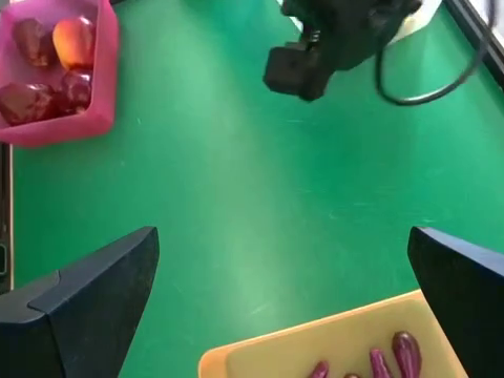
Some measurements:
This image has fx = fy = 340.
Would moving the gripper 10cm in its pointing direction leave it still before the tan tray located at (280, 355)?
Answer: yes
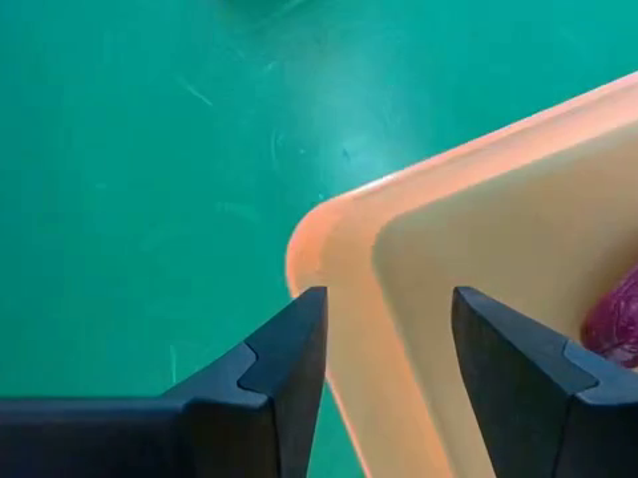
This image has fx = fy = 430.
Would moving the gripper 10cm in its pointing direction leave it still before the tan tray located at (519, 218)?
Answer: no
